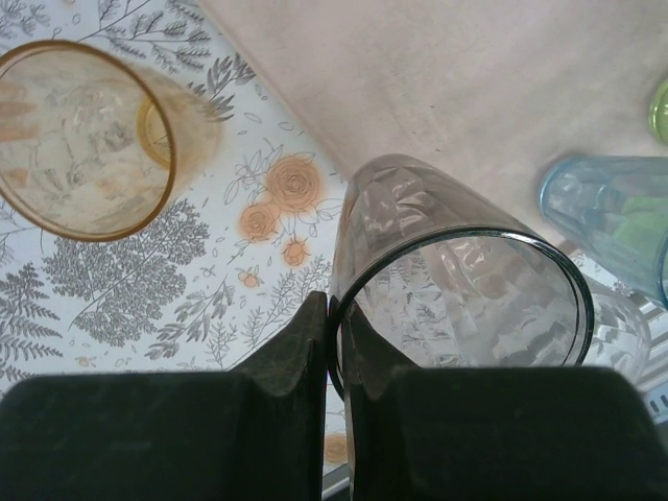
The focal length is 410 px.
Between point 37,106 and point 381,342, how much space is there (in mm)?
184

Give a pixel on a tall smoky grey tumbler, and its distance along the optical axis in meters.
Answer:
(459,270), 0.177 meters

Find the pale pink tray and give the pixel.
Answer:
(471, 84)

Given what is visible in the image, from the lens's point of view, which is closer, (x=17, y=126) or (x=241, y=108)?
(x=17, y=126)

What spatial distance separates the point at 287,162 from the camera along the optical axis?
312mm

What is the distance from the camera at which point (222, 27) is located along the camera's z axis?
276 mm

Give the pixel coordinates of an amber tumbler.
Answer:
(84, 136)

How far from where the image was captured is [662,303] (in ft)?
0.649

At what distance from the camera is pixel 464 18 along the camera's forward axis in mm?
278

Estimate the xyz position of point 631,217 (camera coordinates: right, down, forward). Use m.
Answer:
(0.157, -0.017, 0.210)

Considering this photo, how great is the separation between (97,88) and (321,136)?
5.94 inches

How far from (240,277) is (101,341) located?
0.142 m

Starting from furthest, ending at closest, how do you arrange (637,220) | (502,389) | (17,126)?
(637,220) → (17,126) → (502,389)

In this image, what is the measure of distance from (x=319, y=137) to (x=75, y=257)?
0.223 metres

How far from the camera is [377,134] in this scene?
0.303 metres

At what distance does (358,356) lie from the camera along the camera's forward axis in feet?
0.288

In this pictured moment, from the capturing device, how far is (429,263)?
18.7 cm

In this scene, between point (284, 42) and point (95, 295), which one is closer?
point (284, 42)

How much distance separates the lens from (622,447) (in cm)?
3.0

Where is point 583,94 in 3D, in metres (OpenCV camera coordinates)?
(0.186, -0.115, 0.297)
